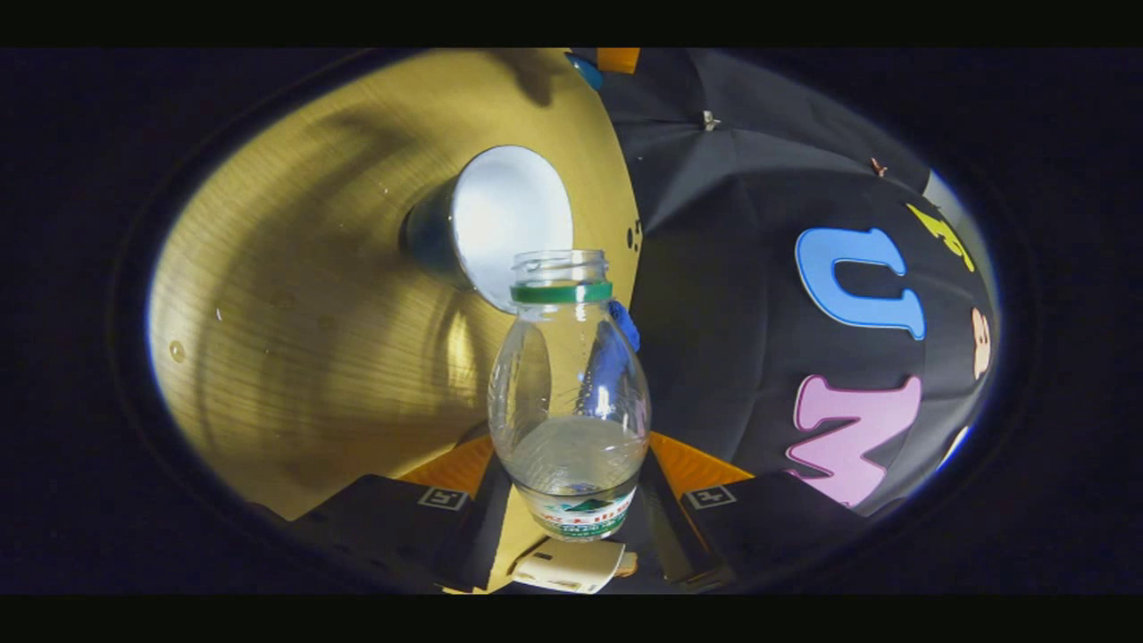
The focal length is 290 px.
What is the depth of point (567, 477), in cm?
9.5
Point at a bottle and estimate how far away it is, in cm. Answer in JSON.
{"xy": [569, 403], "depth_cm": 9.0}
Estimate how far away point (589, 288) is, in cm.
8.7
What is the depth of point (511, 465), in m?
0.10
